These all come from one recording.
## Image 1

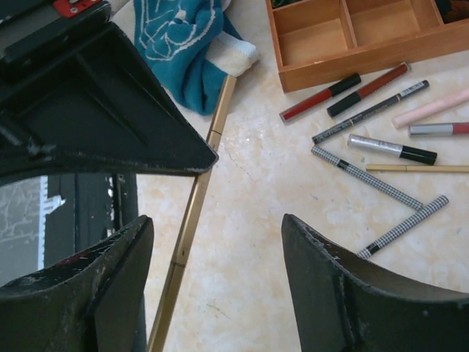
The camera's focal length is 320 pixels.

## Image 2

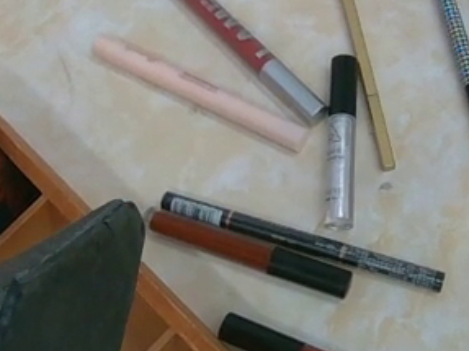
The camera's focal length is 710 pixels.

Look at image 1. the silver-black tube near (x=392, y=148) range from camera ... 35 centimetres
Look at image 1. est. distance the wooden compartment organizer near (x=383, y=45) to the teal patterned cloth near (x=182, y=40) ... 23 centimetres
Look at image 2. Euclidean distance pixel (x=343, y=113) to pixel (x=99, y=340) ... 24 centimetres
